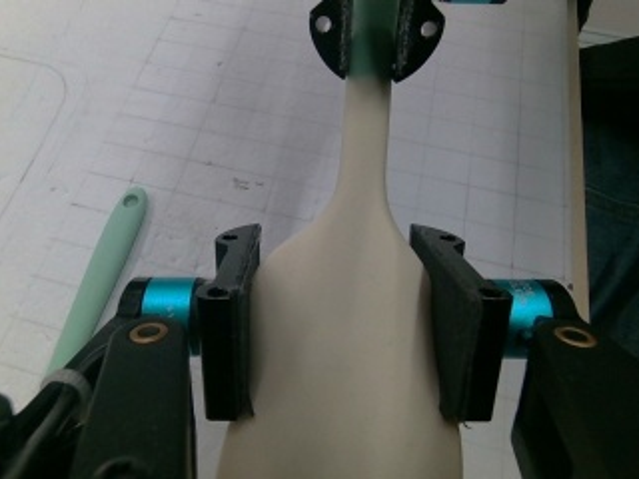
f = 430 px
1. Tell me the distance from the viewpoint to the point at <594, 176>. Roughly is fine. Tell me briefly.
312 mm, roughly.
2. Please identify which of the pastry brush @ <98, 290> and the cream blade @ <340, 330> is nearest the camera. Answer in a sentence.
That's the cream blade.
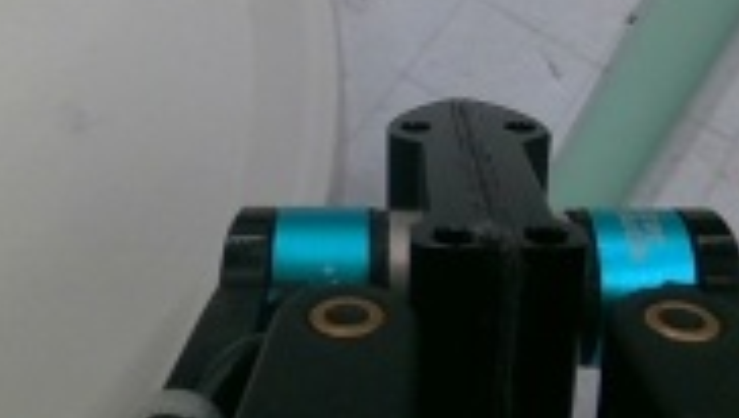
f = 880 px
3. Tell me the distance from the viewpoint to the point at <412, 176>. Roughly is fine. Tell me briefly.
96 mm, roughly.
4. Please identify which of the point at <611, 241> and the point at <66, 371> is nearest the camera. Answer in a sentence.
That's the point at <611, 241>.
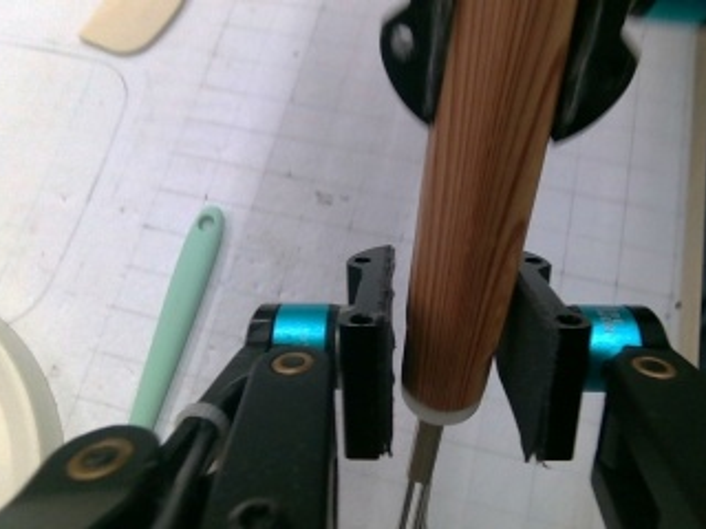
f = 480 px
5. Tell me the distance from the viewpoint to the point at <422, 382>. Roughly is fine. Tell me briefly.
81 mm, roughly.
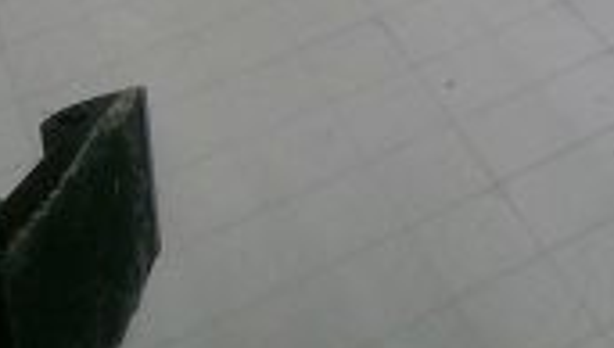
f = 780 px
6. Tell me the distance from the viewpoint to the point at <385, 5>. Roughly is fine. Tell me briefly.
211 mm, roughly.
